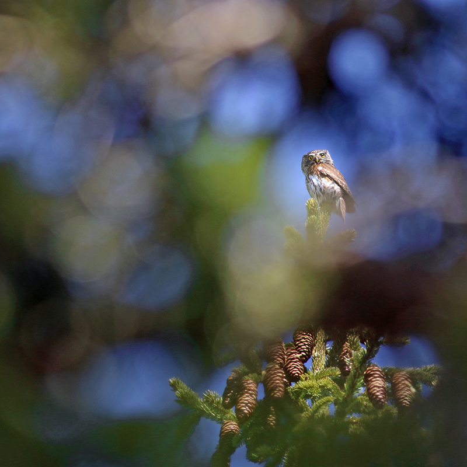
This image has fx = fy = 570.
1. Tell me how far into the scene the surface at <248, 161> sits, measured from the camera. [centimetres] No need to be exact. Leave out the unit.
93
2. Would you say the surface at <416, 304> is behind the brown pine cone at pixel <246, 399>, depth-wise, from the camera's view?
no
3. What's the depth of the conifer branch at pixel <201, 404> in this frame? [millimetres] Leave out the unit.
1038
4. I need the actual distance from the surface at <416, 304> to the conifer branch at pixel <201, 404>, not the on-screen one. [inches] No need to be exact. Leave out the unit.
16
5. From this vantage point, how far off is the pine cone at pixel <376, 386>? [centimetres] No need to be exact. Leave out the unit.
105
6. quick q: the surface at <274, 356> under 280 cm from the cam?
yes
